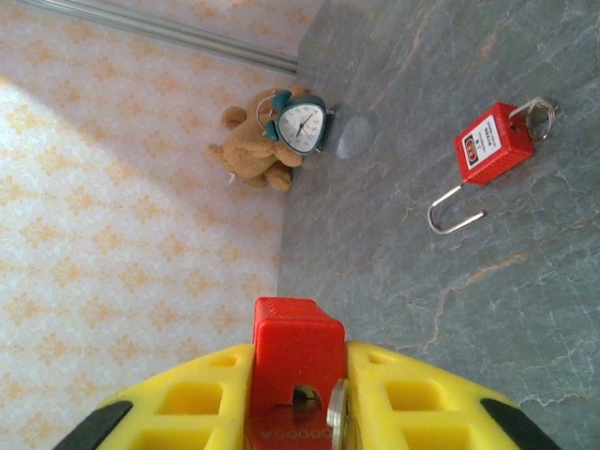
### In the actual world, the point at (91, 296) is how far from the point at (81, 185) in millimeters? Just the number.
221

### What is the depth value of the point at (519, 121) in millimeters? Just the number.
239

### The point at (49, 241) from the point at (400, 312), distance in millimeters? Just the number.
673

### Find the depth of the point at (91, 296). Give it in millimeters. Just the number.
704

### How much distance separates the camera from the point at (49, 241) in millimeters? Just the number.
691

